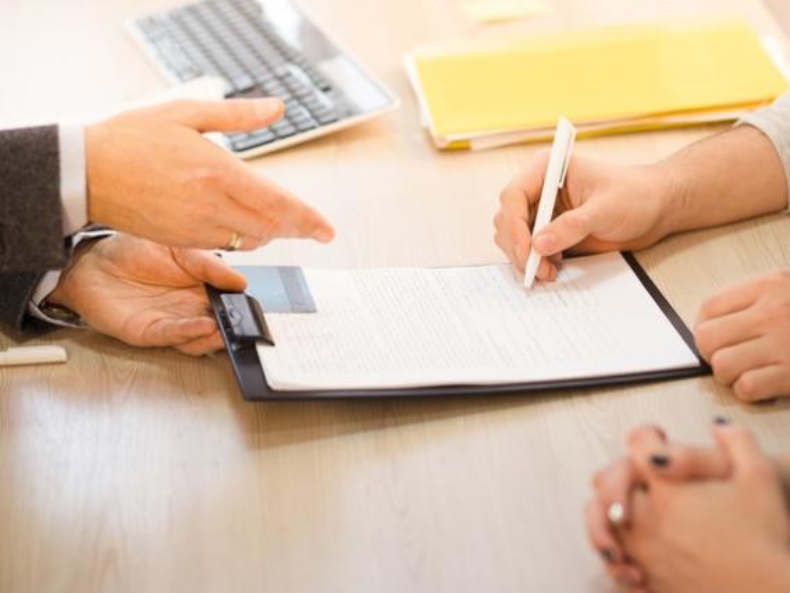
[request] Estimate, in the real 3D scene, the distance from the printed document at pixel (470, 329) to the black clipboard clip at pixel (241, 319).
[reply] 0.5 feet
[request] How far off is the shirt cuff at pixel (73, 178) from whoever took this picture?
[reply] 3.9 feet
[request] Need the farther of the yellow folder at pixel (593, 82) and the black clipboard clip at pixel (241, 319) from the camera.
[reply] The yellow folder
